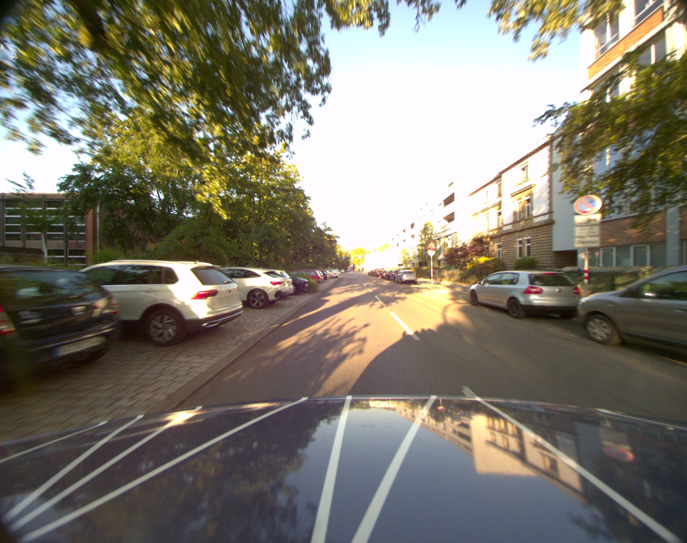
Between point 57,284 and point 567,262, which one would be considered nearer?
point 57,284

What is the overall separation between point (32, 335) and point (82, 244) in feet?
101

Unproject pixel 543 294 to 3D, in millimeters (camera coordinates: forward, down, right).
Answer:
(6852, 647, 5653)

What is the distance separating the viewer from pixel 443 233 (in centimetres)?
4053

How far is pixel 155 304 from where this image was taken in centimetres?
475

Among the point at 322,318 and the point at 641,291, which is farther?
the point at 322,318

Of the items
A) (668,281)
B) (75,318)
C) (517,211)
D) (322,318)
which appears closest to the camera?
(75,318)

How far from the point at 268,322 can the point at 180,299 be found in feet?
10.8

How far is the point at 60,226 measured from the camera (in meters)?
13.3

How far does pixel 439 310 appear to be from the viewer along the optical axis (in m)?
9.64

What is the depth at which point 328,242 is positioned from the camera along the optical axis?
49.5 meters

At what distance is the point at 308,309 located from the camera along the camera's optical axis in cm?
1066

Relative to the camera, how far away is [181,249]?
40.8 ft

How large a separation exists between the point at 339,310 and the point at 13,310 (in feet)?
26.5

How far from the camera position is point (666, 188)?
6605 mm

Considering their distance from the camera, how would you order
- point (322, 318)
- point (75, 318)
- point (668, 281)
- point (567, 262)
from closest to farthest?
point (75, 318) → point (668, 281) → point (322, 318) → point (567, 262)

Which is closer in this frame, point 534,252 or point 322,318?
point 322,318

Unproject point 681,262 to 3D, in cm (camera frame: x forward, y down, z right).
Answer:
(1113, -42, 1571)

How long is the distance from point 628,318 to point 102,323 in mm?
8599

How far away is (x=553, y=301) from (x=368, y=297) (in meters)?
8.46

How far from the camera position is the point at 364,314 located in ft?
29.5

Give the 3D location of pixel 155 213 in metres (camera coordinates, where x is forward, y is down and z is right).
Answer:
(22.17, -5.00, -16.30)

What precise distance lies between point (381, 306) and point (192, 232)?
9781mm
